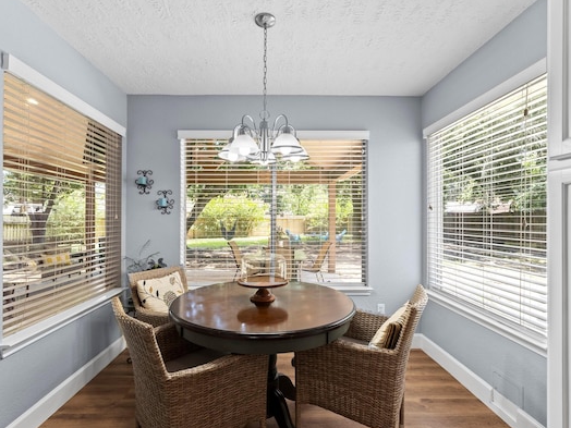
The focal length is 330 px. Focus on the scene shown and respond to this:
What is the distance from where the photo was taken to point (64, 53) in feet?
7.61

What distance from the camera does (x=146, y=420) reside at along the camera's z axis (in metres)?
1.58

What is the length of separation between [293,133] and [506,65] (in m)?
1.48

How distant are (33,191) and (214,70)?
1650mm

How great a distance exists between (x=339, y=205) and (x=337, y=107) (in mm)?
1006

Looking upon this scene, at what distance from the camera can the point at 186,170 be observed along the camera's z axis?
135 inches

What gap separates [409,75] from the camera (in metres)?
2.96

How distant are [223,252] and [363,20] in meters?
2.37

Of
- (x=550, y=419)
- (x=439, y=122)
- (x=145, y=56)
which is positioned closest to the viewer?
(x=550, y=419)

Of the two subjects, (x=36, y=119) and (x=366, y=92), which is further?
(x=366, y=92)

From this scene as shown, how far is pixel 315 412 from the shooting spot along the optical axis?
2.21 metres

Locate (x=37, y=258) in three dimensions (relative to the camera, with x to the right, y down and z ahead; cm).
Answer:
(-163, 29, 210)

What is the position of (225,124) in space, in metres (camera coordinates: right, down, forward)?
(-0.63, -0.91, 3.37)

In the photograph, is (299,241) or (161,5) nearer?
(161,5)

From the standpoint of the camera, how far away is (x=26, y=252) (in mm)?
1995

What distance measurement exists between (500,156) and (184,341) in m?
2.43

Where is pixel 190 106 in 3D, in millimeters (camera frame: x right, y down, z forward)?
(-983, -1103, 3363)

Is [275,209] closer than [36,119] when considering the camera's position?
No

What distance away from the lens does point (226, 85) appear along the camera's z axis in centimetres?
311

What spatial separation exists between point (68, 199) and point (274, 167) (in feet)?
6.10

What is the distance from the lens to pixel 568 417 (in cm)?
83

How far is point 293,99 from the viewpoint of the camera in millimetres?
3389

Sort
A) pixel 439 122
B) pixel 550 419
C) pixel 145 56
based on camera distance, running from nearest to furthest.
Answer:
pixel 550 419 < pixel 145 56 < pixel 439 122
